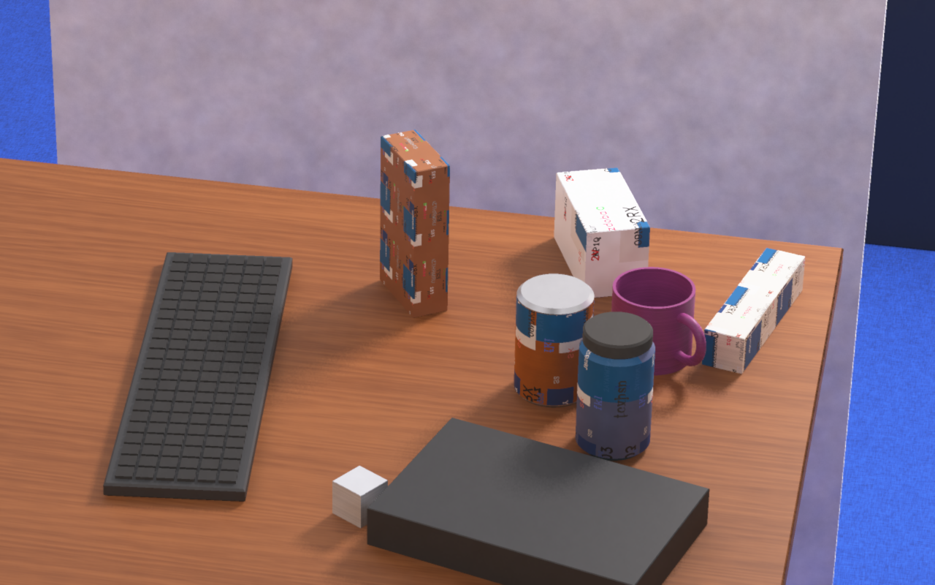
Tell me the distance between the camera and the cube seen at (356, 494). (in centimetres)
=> 287 centimetres.
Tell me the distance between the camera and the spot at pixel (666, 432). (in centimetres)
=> 303 centimetres.
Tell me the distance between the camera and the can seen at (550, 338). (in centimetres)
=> 302 centimetres.
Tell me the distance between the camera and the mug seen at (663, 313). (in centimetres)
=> 308 centimetres.
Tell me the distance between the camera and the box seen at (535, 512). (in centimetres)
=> 284 centimetres.
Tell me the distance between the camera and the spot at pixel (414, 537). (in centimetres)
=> 283 centimetres.
